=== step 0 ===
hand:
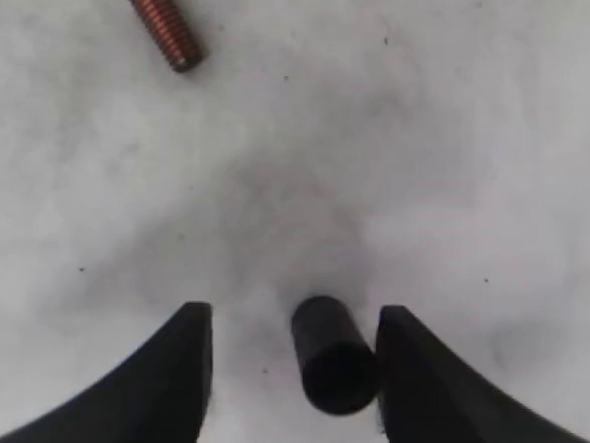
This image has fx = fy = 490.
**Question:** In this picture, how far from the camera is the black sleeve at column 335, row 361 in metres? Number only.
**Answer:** 0.115

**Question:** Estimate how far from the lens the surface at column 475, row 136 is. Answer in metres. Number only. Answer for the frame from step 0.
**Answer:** 0.142

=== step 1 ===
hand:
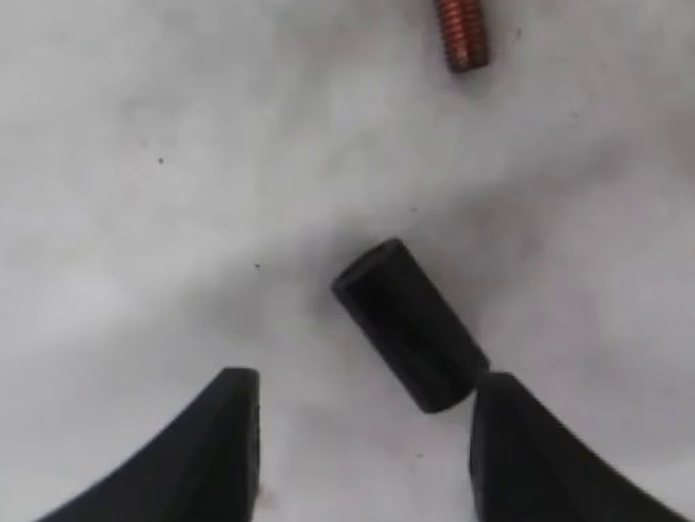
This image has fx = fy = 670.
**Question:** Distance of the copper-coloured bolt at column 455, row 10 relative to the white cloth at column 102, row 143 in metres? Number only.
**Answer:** 0.078

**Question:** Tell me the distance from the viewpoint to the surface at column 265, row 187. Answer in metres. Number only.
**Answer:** 0.144

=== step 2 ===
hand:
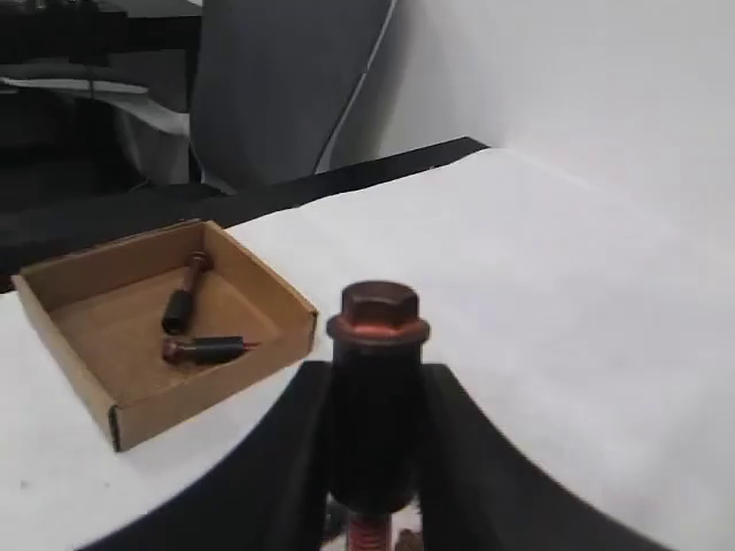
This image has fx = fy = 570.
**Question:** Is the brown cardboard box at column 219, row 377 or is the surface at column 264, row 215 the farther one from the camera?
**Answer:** surface at column 264, row 215

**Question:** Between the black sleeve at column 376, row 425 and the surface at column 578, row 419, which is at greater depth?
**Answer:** surface at column 578, row 419

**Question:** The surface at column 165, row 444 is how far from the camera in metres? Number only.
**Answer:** 0.353

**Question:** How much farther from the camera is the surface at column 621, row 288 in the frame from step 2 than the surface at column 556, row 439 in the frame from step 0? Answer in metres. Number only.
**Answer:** 0.513

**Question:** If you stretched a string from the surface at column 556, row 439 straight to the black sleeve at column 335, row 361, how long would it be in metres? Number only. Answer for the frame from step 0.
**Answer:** 0.054

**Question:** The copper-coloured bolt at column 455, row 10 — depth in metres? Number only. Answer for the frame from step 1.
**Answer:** 0.133

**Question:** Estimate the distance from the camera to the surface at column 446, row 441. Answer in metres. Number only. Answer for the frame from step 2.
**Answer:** 0.086

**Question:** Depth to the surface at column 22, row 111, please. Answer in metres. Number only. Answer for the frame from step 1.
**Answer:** 0.141

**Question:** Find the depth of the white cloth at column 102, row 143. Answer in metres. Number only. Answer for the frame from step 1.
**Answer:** 0.142

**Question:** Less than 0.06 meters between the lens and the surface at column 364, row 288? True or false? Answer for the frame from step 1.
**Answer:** False

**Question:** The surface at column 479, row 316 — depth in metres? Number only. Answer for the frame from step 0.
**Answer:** 0.148

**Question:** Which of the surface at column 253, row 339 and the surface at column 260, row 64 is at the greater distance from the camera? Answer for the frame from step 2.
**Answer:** surface at column 260, row 64

